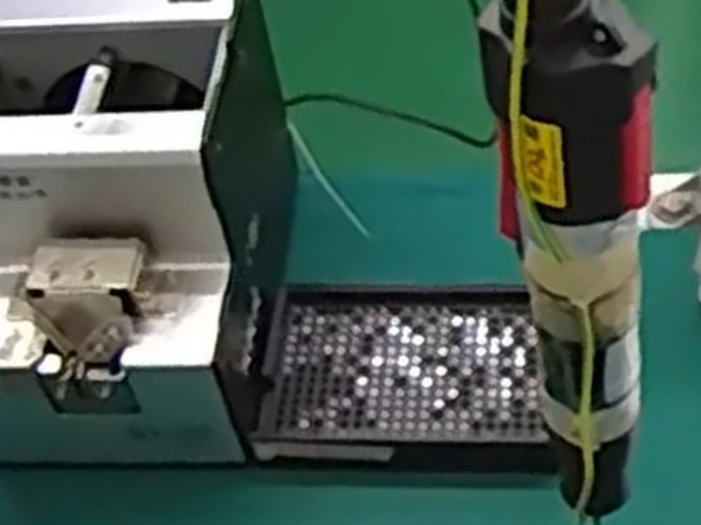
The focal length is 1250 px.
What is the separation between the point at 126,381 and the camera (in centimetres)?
53.2

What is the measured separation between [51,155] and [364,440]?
182 millimetres

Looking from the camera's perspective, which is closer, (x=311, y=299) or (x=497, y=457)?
(x=497, y=457)

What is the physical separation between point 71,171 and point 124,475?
0.145m

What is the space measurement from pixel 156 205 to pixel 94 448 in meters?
0.121

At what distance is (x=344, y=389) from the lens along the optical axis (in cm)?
57.8

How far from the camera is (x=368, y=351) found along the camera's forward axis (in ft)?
1.935

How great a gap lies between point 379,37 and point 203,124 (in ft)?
1.600

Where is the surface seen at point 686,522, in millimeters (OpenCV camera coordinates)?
(140, 108, 511)

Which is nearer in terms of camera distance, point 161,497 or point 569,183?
point 569,183

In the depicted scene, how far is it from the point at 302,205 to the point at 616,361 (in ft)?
1.069

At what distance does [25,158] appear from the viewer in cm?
52.2

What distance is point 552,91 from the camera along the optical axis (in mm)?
303

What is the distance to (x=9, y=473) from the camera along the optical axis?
1.949 feet

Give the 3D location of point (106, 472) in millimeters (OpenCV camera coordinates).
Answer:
(-112, 97, 581)

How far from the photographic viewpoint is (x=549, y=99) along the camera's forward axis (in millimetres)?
305

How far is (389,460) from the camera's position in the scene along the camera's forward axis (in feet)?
1.807

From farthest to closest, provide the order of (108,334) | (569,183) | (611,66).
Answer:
(108,334), (569,183), (611,66)

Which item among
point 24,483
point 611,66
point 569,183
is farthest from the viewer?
point 24,483

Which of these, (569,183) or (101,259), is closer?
(569,183)

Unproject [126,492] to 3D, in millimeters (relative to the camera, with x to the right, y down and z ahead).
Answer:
(-102, 105, 577)

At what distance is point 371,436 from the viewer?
1.829ft

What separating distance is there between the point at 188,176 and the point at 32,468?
0.172 m
